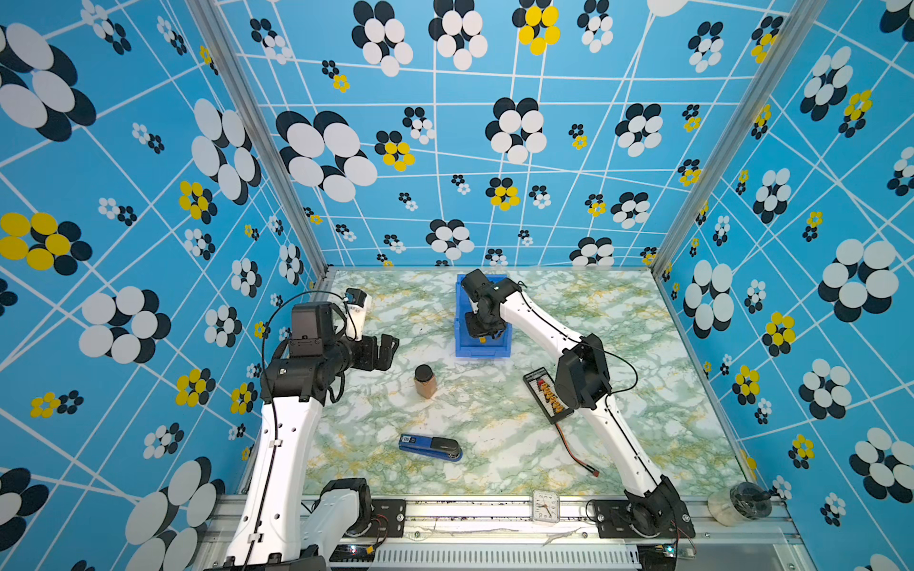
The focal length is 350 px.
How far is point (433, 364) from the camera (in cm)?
99.2
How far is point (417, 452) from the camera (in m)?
0.836
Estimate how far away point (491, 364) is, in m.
0.992
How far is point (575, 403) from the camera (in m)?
0.656
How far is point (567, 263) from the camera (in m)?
1.248
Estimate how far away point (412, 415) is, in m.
0.899
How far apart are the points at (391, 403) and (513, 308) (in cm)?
43.6
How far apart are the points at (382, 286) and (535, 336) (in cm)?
65.2
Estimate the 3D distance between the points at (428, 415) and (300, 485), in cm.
48.3
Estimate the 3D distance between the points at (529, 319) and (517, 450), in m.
0.357
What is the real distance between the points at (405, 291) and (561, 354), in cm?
65.6
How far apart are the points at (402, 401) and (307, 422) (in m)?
0.483
